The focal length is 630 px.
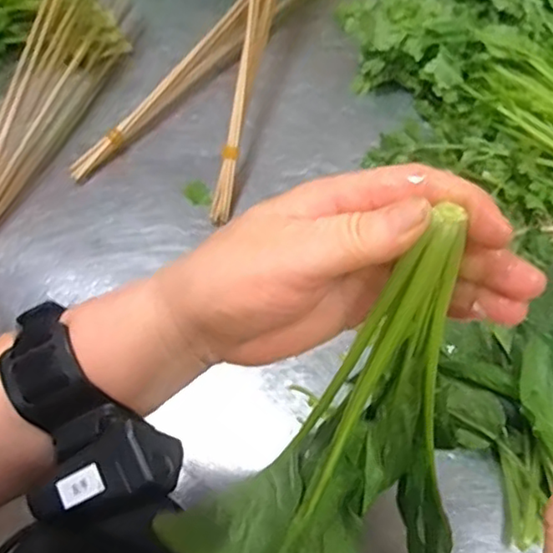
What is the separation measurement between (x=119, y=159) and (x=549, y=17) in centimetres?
39.0

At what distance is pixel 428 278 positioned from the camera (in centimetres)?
24.8

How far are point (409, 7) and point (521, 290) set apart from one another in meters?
0.453

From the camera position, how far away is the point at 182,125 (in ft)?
2.036

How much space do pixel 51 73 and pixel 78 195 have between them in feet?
0.328

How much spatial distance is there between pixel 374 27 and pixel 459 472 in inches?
15.50

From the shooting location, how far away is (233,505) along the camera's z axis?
1.043 feet

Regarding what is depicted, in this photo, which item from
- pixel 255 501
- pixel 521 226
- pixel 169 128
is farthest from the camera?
pixel 169 128

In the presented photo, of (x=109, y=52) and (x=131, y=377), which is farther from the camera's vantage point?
(x=109, y=52)

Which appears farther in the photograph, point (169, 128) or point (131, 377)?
point (169, 128)

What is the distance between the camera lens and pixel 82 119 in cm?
63.1

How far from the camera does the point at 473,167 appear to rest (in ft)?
1.784

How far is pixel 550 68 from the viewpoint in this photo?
54.4cm

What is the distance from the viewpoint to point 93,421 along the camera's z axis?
28.2 centimetres

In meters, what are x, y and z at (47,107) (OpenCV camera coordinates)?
(-0.190, -0.131, 0.598)

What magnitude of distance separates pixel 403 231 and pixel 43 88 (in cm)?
44.2

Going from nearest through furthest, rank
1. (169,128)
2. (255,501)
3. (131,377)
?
(131,377), (255,501), (169,128)

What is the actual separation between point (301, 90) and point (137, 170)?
168 mm

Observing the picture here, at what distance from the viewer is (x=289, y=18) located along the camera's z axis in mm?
672

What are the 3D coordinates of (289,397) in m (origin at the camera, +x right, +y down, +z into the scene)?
(0.011, 0.094, 0.465)

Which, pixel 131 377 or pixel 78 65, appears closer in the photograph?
pixel 131 377

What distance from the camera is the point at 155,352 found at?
0.273 metres

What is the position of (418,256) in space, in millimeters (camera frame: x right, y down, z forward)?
(56, -5, 244)
